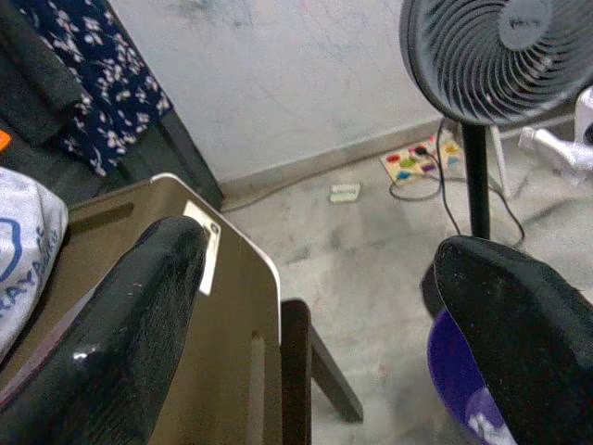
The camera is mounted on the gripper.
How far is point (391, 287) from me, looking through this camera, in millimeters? Approximately 1027 mm.
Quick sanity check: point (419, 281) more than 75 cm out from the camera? Yes
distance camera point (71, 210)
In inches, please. It's about 16.4 in away.
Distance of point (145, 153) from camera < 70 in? Yes
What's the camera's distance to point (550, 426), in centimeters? It's roughly 6.4 cm from the lens.
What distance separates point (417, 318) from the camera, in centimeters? I'd say 94.4 cm.
